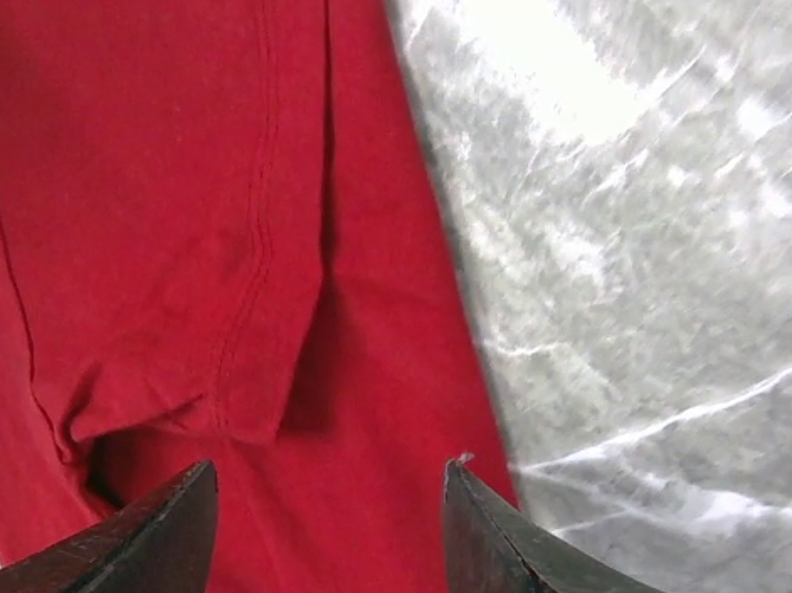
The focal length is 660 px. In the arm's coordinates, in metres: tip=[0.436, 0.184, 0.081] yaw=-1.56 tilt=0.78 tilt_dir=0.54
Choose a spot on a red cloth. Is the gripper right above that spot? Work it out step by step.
Red cloth: pixel (155, 214)
Spot straight below the gripper: (418, 420)
Offset right in the image ≈ -0.095 m
Offset up in the image ≈ 0.062 m
Image right, in the arm's axes = (cos(yaw), sin(yaw)) = (cos(-1.56), sin(-1.56)) = (0.011, -1.000)
Image up, in the arm's axes = (-sin(yaw), cos(yaw)) = (1.000, 0.011)
Move = offset right × image right + offset up × image up = -0.095 × (0.011, -1.000) + 0.062 × (1.000, 0.011) = (0.061, 0.096) m
New position = tip + move = (0.436, 0.184) + (0.061, 0.096) = (0.497, 0.280) m
Distance to move = √(0.061² + 0.096²) = 0.114 m
Lined up (within 0.02 m)? 0.114 ≥ 0.02, so no
